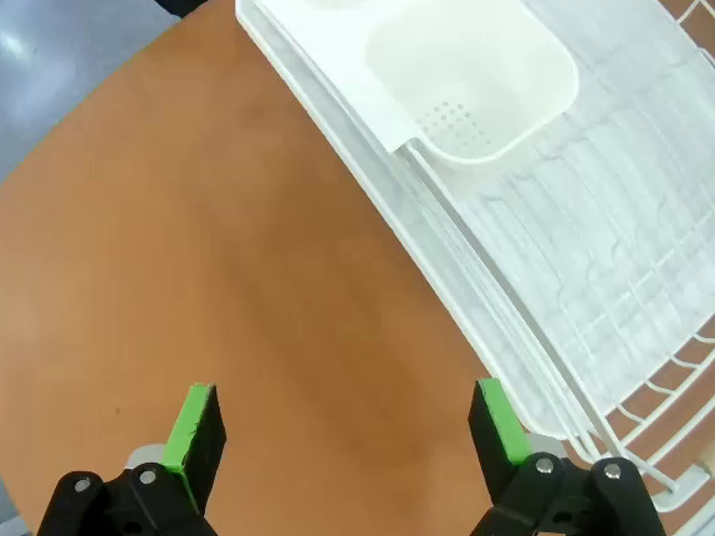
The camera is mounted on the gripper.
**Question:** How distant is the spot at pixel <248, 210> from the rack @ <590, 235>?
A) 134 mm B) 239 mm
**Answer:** B

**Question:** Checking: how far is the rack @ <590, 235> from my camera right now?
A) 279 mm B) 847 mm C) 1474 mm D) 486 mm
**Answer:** A

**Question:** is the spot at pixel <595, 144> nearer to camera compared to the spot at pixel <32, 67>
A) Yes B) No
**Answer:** A

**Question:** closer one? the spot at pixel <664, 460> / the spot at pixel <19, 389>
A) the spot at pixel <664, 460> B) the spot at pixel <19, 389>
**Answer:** A

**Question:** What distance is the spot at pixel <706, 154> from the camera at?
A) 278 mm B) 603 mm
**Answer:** A

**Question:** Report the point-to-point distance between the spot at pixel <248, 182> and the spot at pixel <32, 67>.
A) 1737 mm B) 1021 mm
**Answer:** A

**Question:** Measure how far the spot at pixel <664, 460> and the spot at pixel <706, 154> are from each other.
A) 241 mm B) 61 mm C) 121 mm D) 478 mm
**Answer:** A

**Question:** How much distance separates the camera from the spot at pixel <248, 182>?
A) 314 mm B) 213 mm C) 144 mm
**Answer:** A

